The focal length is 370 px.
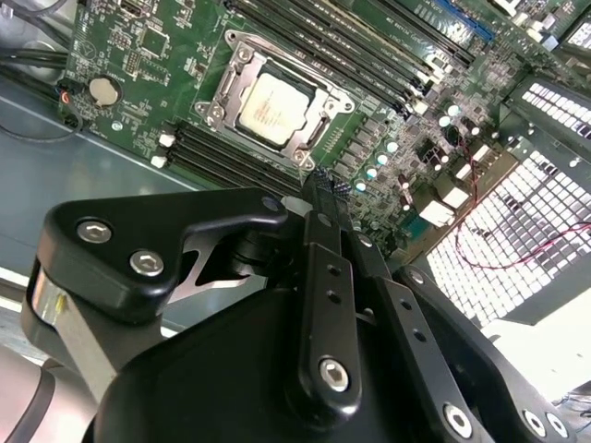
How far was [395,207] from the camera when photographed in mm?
319

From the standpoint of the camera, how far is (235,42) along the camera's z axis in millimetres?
246

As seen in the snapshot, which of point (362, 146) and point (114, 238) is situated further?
point (362, 146)

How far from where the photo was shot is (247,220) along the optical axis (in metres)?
0.102

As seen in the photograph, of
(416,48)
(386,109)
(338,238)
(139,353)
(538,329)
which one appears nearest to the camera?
(139,353)

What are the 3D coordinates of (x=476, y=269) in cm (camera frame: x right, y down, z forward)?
(12.4, 3.3, 24.6)

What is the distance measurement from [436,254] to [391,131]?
0.104 meters

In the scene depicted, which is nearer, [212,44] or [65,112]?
[212,44]

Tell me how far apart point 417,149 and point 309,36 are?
0.118 metres

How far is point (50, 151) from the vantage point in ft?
0.830

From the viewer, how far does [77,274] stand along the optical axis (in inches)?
2.69

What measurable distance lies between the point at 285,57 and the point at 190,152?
0.104 metres

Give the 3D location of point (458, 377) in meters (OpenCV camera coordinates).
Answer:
(0.042, 0.040, 0.092)

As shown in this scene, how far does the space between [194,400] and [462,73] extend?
272mm

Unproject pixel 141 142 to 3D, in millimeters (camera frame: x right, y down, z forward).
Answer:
(-121, -62, 291)

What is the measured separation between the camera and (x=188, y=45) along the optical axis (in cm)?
24.9

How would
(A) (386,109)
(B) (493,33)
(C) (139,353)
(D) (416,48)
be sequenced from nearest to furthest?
(C) (139,353) < (B) (493,33) < (D) (416,48) < (A) (386,109)

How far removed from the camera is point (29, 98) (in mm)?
281

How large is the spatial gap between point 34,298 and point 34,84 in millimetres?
278

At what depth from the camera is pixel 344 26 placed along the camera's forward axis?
237mm

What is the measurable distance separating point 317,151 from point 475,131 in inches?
4.61

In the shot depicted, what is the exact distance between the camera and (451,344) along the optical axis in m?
0.097

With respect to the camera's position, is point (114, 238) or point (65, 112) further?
point (65, 112)
